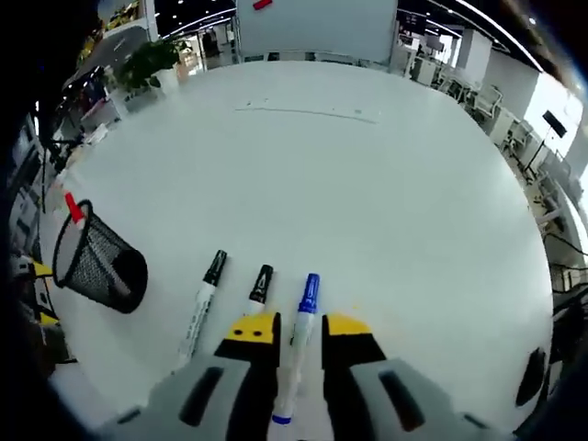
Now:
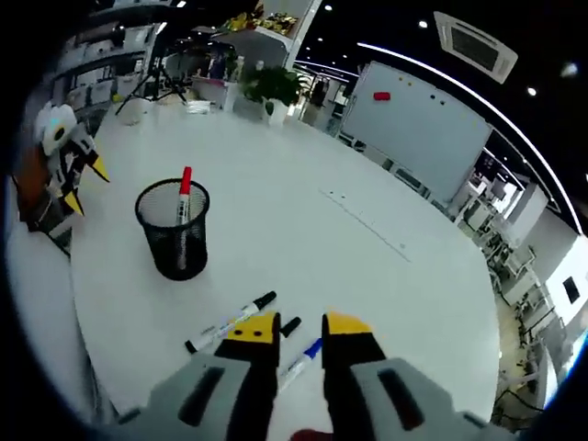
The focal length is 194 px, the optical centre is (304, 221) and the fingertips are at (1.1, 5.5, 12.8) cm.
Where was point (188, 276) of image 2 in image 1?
[139, 297]
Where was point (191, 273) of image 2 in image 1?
[140, 293]
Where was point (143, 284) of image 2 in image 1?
[108, 332]
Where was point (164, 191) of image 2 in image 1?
[67, 237]
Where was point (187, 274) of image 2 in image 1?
[138, 296]
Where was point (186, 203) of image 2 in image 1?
[84, 229]
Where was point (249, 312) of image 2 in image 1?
[205, 297]
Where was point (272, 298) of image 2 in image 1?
[223, 259]
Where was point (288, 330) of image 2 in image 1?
[264, 288]
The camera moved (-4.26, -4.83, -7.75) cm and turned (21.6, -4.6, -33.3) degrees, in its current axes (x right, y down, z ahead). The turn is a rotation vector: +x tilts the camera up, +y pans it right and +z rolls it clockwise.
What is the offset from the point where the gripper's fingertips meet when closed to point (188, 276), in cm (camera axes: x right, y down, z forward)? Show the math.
Match in image 1: (139, 297)
Lens distortion: too large to triangulate
Depth ~ 20.2 cm
Right of the camera ~ -14.3 cm
Down from the camera ~ 6.8 cm
From the fingertips = (right, down, depth) - fingertips = (-14.3, 6.8, 20.2) - (1.1, 5.5, 12.8) = (-15.4, 1.3, 7.4) cm
Between the fingers? no
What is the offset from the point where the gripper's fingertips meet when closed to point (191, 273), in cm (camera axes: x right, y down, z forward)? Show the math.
Match in image 1: (140, 293)
Lens distortion: too large to triangulate
Depth ~ 20.2 cm
Right of the camera ~ -13.8 cm
Down from the camera ~ 6.4 cm
From the fingertips = (right, down, depth) - fingertips = (-13.8, 6.4, 20.2) - (1.1, 5.5, 12.8) = (-14.9, 0.9, 7.4) cm
Between the fingers? no
